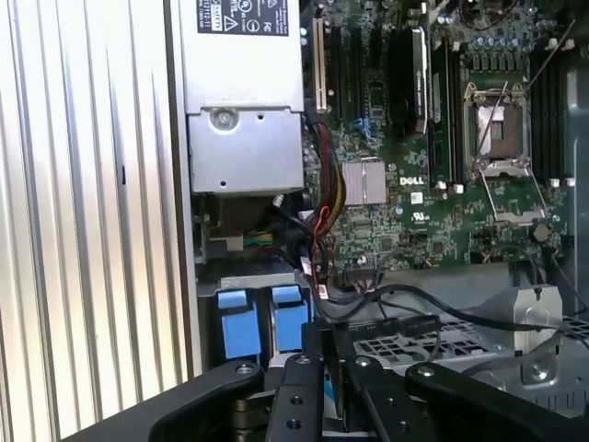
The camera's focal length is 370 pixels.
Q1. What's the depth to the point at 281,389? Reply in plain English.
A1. Roughly 9.1 centimetres.

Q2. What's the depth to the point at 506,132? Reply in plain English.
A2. Roughly 39.1 centimetres.

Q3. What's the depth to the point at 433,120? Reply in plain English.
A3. Roughly 36.5 centimetres.

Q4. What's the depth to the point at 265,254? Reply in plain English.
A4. Roughly 29.5 centimetres.

